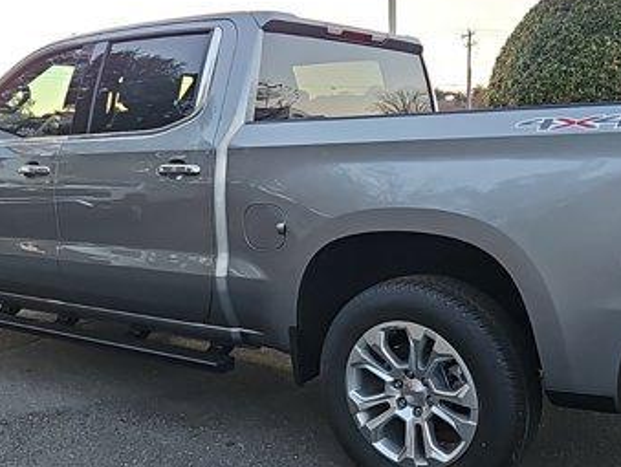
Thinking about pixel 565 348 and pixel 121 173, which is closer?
pixel 565 348

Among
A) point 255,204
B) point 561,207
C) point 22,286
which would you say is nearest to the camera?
point 561,207

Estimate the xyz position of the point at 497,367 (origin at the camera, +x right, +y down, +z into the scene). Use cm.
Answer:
(66, 47, 295)

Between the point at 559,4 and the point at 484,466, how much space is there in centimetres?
830

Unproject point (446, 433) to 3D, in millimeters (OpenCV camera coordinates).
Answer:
(525, 773, 3239)

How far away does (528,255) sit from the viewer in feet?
9.38

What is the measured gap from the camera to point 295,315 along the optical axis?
3.57m

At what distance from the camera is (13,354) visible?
548 cm

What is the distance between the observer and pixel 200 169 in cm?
375

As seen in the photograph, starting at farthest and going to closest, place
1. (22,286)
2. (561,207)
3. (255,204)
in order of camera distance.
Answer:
1. (22,286)
2. (255,204)
3. (561,207)

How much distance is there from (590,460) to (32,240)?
10.0 ft

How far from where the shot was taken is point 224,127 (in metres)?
3.74

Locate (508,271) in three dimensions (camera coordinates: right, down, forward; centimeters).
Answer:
(69, 13, 292)

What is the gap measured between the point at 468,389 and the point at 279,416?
144cm

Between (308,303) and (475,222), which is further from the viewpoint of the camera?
(308,303)

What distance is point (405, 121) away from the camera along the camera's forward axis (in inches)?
124

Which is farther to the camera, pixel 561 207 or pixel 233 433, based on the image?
pixel 233 433

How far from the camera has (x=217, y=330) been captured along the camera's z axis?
3.88m

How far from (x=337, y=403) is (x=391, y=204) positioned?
0.86m

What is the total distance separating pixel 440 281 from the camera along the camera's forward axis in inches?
126

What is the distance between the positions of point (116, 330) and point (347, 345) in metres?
2.60

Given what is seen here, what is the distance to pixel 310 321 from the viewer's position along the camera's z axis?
3640 millimetres

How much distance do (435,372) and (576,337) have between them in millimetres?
574
